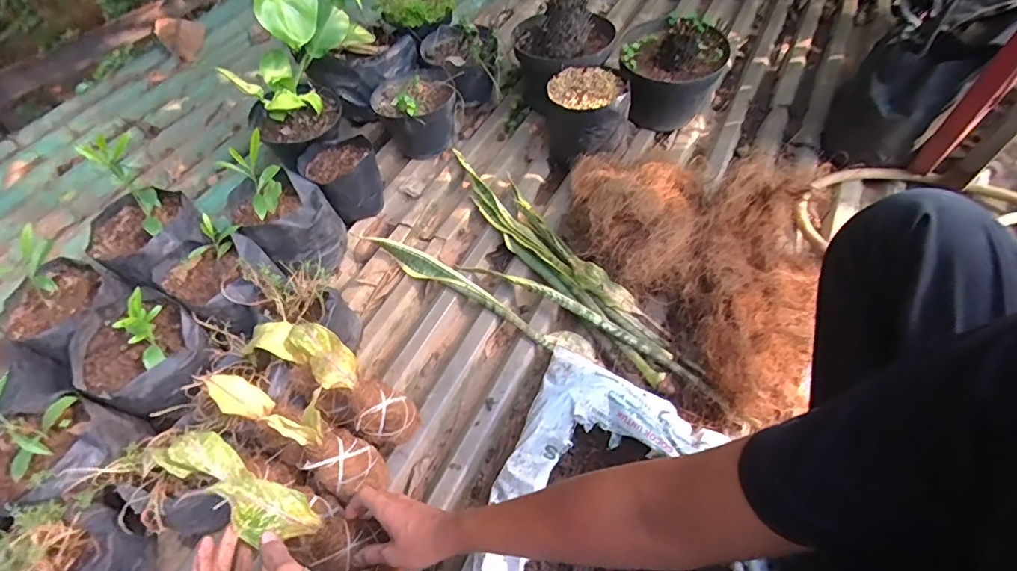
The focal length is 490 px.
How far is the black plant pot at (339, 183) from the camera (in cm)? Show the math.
Edge pixels: (318, 143), (350, 225)
Real size ≈ 17.3 cm
Size in the image = √((350 − 318)² + (225 − 143)²) = 88 px
Depth = focal length × real size / size in the image = 490 × 17.3 / 88 = 96.3 cm
